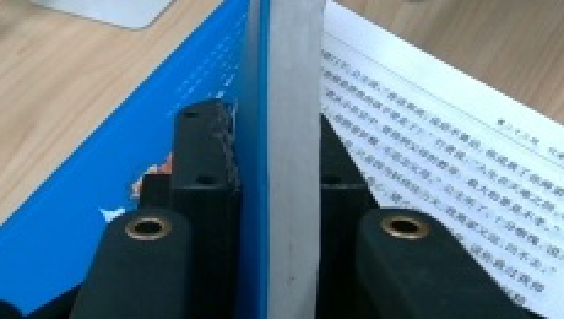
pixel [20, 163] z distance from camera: 26.2 cm.
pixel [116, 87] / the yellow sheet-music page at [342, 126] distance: Not visible.
